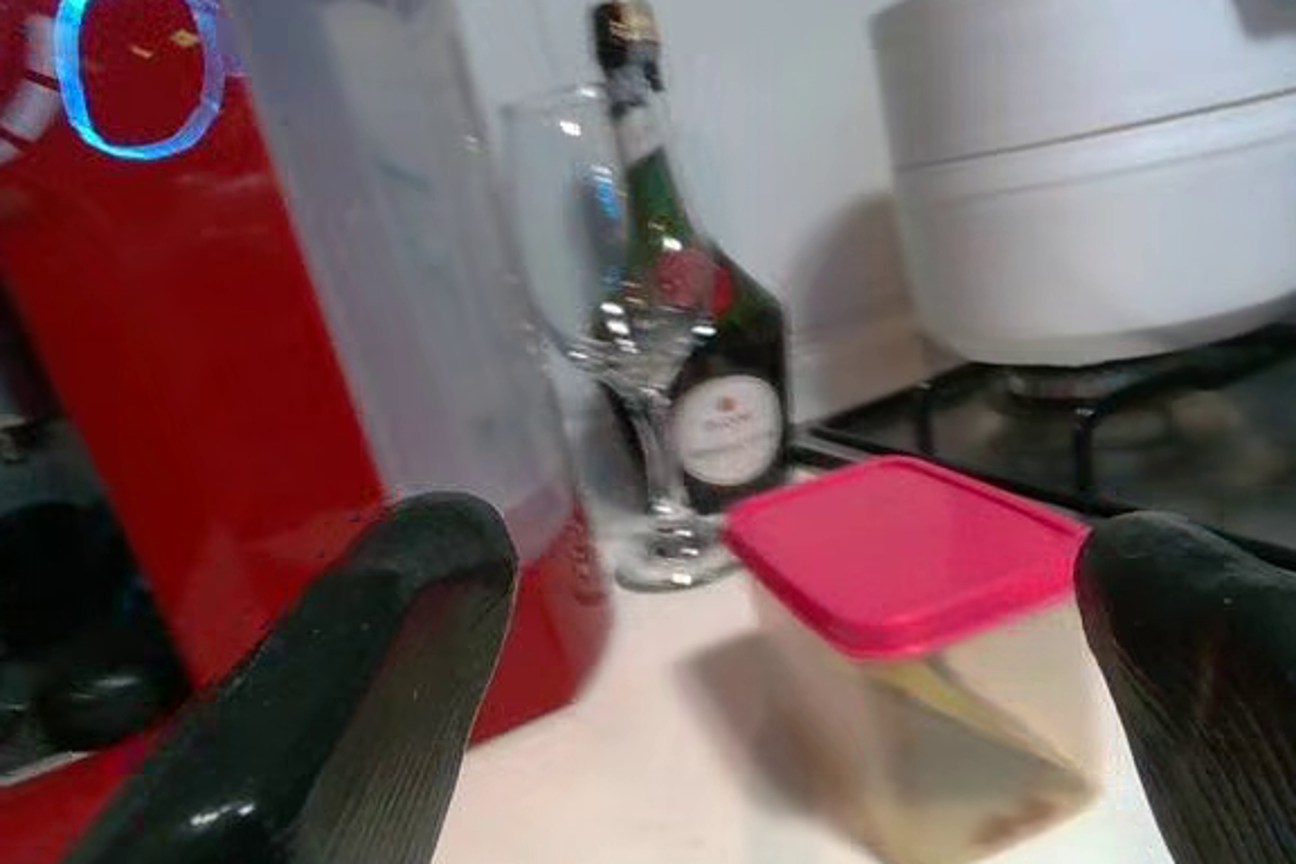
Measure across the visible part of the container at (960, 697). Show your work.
Actual span ≈ 10.7 cm
Edge pixels: (880, 459), (1010, 842)
Apparent span = √((1010 − 880)² + (842 − 459)²) = 404 px
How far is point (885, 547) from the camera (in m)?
0.212
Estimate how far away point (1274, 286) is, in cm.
37.4
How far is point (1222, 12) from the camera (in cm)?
33.6
